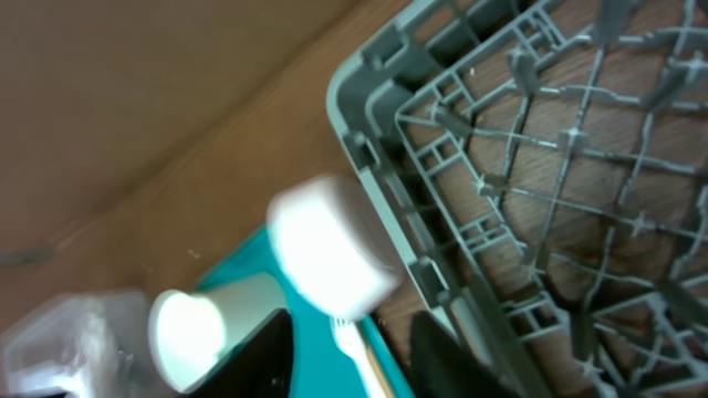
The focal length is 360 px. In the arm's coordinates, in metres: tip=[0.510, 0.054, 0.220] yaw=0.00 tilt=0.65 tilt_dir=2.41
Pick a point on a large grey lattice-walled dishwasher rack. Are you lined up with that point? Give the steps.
Large grey lattice-walled dishwasher rack: at (396, 77)
Going straight down, the gripper lands at: (489, 239)
Offset right in the picture ≈ -0.054 m
Offset up in the picture ≈ 0.120 m
Picture right, in the arm's axes = (cos(yaw), sin(yaw)) = (cos(0.00), sin(0.00)) = (1.000, 0.000)
Picture up, in the arm's axes = (-sin(yaw), cos(yaw)) = (0.000, 1.000)
Move = offset right · picture right + offset up · picture up = -0.054 · (1.000, 0.000) + 0.120 · (0.000, 1.000) = (-0.054, 0.120) m
New position = tip + move = (0.510, 0.054) + (-0.054, 0.120) = (0.456, 0.174) m
Length of the move = √((-0.054)² + 0.120²) = 0.132 m
Lined up (within 0.02 m)? 0.132 ≥ 0.02, so no
